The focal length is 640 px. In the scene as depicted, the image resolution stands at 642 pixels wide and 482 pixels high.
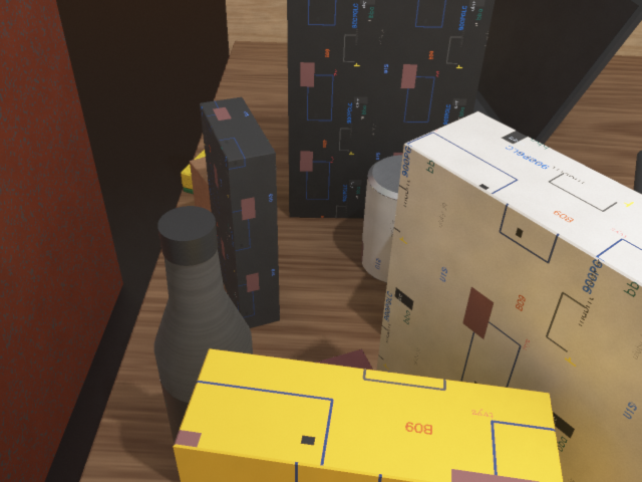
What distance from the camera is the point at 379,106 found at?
2.084ft

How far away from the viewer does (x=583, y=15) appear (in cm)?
77.3

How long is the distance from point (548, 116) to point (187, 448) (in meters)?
0.65

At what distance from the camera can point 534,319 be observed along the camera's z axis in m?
0.30

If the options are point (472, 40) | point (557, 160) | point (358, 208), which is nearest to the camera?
point (557, 160)

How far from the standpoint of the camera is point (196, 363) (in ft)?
1.22

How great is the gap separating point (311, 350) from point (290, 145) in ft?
0.71

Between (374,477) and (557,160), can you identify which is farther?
(557,160)

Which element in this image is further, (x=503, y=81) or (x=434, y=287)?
(x=503, y=81)

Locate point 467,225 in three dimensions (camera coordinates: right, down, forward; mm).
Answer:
(70, -7, 309)

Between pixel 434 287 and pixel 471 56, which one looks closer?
pixel 434 287

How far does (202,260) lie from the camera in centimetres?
34.0

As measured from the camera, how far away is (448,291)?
1.118 ft

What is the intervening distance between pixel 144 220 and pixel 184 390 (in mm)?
1363

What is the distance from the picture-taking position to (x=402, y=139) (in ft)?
2.16

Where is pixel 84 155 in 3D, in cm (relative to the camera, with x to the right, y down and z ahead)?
(-45.3, -16.5, 123.8)

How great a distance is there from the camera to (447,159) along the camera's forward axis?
31.1cm

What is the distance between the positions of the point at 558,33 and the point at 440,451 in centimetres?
68.4

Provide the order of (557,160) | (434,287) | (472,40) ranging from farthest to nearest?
1. (472,40)
2. (434,287)
3. (557,160)

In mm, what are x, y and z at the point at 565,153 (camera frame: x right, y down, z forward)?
(319, -115, 842)

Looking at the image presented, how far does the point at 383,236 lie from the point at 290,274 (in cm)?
10.7

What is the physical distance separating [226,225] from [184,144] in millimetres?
1503

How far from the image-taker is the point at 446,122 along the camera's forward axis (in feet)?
2.12
